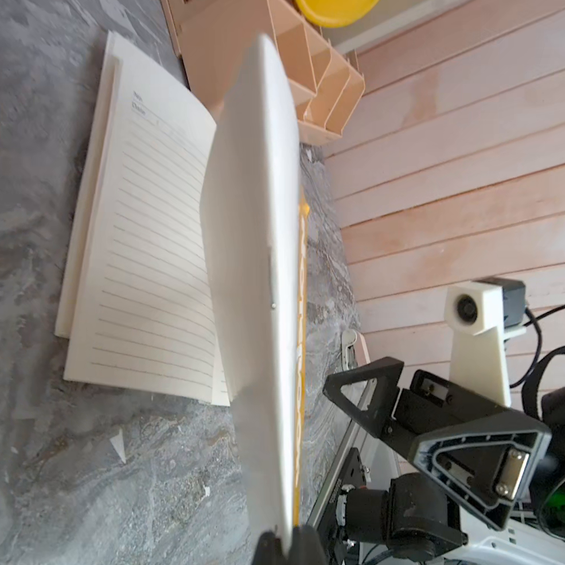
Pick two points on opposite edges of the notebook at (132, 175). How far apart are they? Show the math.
Actual size ~ 22.8 cm
Opposite edges: (126, 39), (143, 389)
Size in the image = sqrt((143 - 126)**2 + (389 - 39)**2) = 350 px
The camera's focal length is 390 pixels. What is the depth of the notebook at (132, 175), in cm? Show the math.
Depth = focal length * actual size / size in the image = 390 * 22.8 / 350 = 25.4 cm
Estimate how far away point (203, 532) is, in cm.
29.7
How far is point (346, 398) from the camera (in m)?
0.30
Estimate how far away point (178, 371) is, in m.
0.29
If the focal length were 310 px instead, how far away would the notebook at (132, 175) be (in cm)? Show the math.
Depth = focal length * actual size / size in the image = 310 * 22.8 / 350 = 20.2 cm
